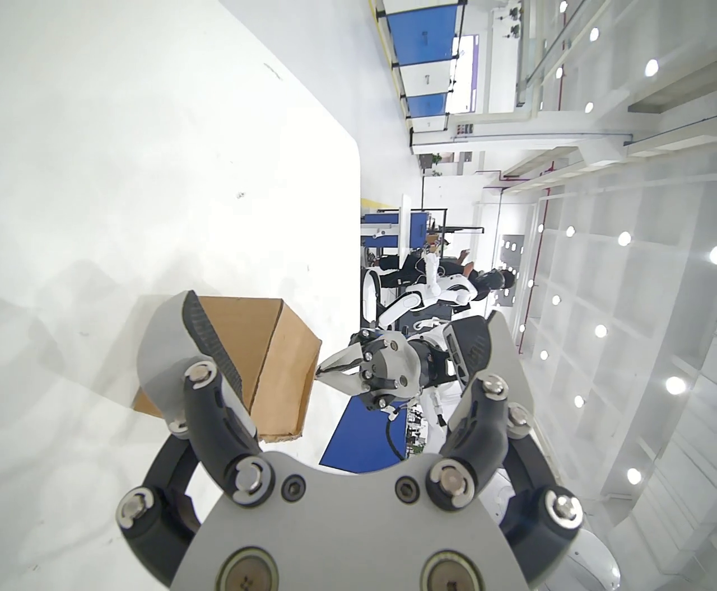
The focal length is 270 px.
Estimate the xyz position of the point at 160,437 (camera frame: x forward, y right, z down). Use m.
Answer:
(0.178, -0.130, 0.093)

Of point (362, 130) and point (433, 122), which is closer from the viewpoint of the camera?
point (362, 130)

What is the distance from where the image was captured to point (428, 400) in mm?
346

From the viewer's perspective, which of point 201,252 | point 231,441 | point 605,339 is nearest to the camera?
point 231,441

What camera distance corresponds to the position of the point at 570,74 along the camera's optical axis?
15.507 feet

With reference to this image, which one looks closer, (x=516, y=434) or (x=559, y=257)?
(x=516, y=434)

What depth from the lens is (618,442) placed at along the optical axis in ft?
13.204

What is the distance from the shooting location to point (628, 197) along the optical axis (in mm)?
4037

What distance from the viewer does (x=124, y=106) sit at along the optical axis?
0.456ft

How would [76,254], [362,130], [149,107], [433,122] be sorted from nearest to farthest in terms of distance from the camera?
[76,254], [149,107], [362,130], [433,122]

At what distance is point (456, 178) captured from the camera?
6075 mm

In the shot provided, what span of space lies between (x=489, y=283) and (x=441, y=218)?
1.985 metres

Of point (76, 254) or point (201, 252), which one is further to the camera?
point (201, 252)

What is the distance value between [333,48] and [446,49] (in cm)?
280.2

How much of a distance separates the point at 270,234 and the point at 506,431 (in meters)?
0.278

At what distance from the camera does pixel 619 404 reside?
158.61 inches

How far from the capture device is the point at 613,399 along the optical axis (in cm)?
411.3

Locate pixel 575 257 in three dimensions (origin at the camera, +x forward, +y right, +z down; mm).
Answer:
(5096, 4463, -908)

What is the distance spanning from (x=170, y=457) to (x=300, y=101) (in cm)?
39.4

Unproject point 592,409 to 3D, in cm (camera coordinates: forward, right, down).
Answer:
(460.1, 444.2, 193.7)

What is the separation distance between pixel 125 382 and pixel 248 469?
146mm

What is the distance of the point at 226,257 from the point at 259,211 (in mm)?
69

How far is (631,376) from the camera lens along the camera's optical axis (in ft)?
12.614
